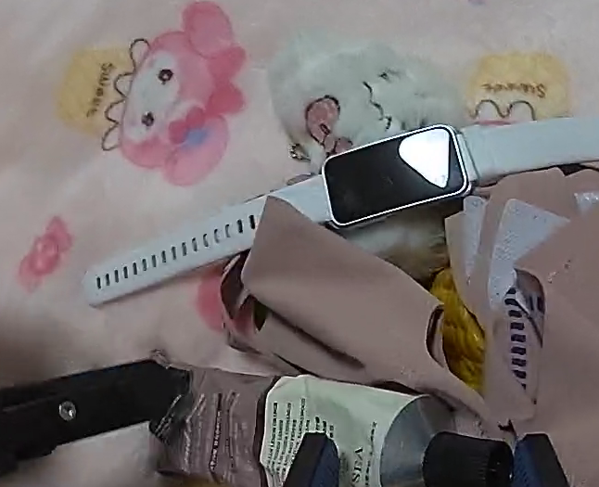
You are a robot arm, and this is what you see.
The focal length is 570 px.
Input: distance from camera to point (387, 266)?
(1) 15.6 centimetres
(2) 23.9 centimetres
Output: 1
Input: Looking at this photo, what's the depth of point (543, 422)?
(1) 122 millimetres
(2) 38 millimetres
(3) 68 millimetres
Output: 1
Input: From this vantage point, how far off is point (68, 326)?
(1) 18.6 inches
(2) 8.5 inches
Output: 2
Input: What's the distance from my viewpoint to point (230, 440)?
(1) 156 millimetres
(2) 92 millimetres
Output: 1
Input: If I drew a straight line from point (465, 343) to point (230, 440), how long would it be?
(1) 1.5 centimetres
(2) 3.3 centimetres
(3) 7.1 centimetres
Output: 3
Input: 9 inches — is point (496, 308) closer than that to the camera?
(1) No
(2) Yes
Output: 2
